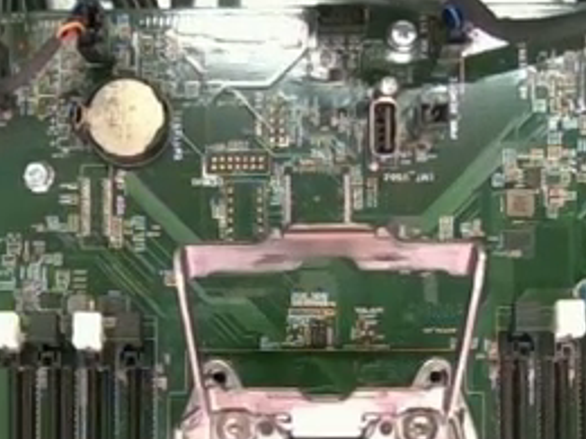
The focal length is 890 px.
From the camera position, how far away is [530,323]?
21.1cm

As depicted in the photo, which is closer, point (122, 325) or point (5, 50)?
point (122, 325)

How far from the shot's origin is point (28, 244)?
23.5 centimetres

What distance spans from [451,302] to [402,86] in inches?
2.27

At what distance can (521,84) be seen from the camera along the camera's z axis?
23.7cm

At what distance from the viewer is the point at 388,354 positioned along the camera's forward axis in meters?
0.23

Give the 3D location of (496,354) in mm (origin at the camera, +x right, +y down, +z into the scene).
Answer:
(52, 35, 226)

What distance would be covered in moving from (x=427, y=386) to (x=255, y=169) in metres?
0.07

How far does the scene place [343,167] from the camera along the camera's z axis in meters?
0.23

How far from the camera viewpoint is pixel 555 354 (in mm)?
222

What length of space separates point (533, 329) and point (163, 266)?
0.10 meters

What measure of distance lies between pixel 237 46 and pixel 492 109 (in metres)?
0.07

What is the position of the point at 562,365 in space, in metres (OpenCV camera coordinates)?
(0.068, 0.037, 0.223)

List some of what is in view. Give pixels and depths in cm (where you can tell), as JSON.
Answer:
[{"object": "green board", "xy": [242, 140], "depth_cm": 23.7}, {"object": "hinged metal bracket", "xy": [330, 244]}]

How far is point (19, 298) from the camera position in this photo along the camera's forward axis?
0.23 metres

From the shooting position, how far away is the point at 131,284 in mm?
233
